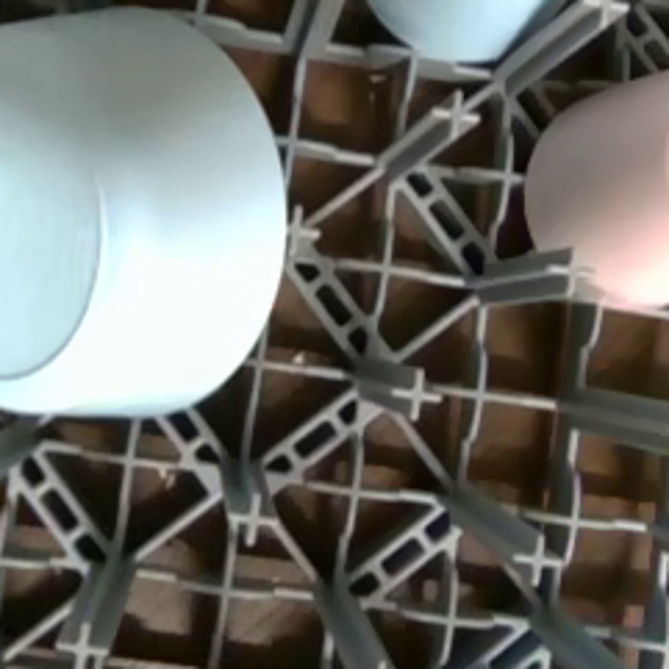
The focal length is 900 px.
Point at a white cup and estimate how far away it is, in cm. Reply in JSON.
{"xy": [84, 181], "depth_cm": 20.7}
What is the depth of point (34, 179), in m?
0.214
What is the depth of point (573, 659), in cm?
27.5
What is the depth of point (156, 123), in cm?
21.4
